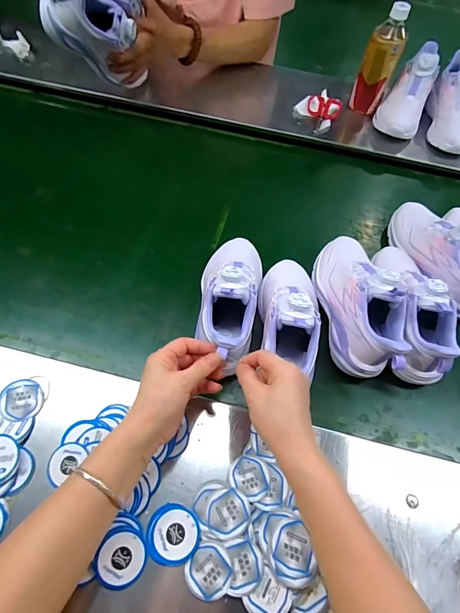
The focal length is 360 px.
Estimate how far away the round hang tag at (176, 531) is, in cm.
37.8
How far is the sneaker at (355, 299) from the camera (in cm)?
52.0
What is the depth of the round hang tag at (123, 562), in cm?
36.3
